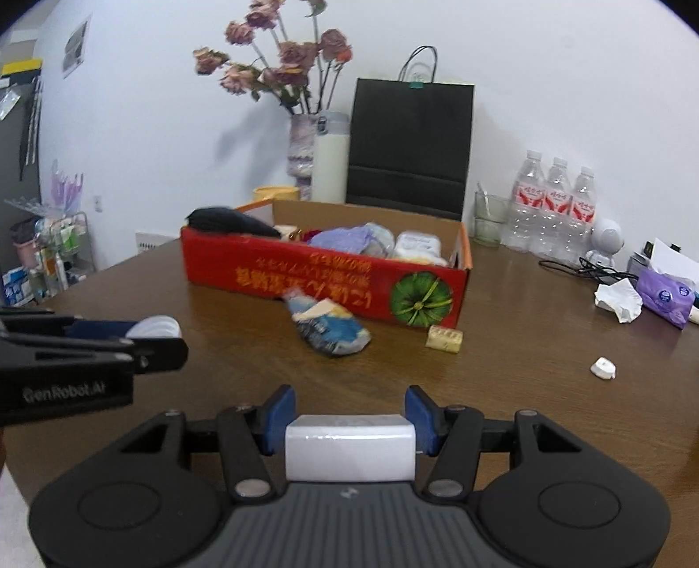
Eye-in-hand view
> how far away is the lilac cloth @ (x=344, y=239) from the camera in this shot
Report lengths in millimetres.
about 405 mm
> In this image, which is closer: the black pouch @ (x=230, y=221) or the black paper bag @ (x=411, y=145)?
the black pouch
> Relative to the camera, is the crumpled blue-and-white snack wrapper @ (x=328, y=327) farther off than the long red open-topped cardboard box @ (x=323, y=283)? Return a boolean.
false
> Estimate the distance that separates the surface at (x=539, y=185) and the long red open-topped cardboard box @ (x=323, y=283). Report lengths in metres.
about 0.555 m
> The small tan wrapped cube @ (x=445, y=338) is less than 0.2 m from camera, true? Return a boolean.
false
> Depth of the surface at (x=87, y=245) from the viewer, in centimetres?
about 135.3 cm
